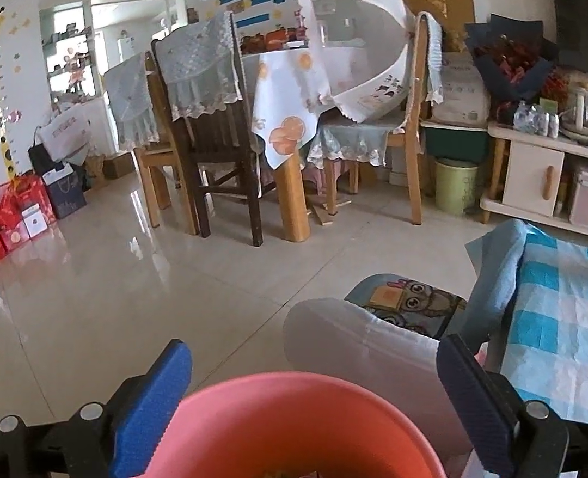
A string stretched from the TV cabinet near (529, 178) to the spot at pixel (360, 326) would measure 124.7 cm.
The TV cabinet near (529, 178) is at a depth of 110.6 cm.
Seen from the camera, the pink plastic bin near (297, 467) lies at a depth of 27.1 cm.
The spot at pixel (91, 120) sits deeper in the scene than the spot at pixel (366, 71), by 131.3 cm.
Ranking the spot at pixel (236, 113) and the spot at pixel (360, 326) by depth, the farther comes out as the spot at pixel (236, 113).
